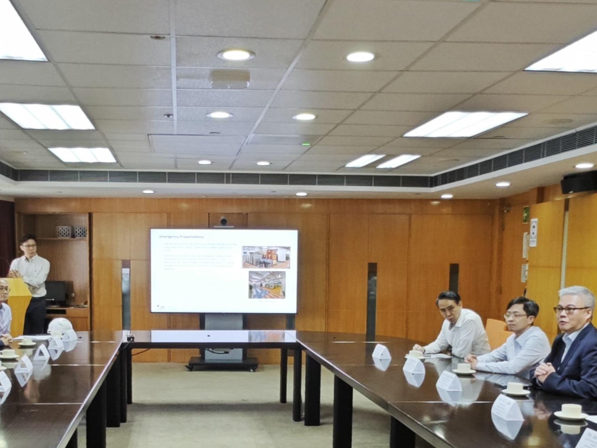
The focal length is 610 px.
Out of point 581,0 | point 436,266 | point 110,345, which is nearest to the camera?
point 581,0

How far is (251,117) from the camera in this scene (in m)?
4.38

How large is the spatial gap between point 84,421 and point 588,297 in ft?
14.7

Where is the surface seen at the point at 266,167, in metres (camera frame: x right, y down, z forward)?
(-0.40, -0.68, 7.33)

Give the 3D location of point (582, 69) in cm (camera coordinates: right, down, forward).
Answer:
(145, -80, 336)

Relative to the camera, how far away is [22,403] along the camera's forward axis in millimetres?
2977

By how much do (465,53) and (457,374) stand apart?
2176mm

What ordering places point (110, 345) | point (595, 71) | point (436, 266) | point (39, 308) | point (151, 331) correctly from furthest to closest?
1. point (436, 266)
2. point (39, 308)
3. point (151, 331)
4. point (110, 345)
5. point (595, 71)

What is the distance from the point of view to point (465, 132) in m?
5.13

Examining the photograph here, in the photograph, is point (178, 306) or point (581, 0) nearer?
point (581, 0)

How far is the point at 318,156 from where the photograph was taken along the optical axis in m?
6.35

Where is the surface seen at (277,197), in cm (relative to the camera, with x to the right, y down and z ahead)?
(-33, -39, 895)

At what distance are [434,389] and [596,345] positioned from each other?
2.97ft

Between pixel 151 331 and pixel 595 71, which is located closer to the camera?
pixel 595 71

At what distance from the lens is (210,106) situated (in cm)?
400

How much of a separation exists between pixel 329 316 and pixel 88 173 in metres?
4.11

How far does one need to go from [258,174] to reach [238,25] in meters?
5.48

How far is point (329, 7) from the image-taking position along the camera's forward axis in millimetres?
2354

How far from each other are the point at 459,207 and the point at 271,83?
21.5 ft

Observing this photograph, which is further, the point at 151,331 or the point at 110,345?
the point at 151,331

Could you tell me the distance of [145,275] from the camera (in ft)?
29.0

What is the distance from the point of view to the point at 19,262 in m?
7.91

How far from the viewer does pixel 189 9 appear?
2303mm
